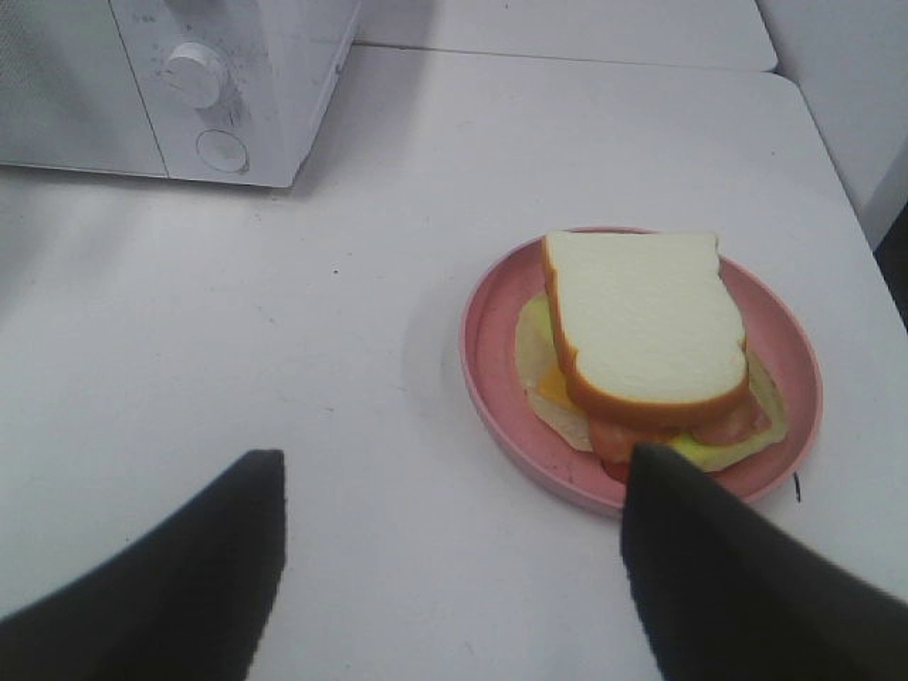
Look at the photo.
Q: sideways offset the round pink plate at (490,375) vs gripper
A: Right: 1.1 in
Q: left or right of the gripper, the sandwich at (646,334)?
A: Right
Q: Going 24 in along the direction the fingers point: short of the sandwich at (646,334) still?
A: Nope
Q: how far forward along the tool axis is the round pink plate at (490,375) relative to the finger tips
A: About 11.2 in
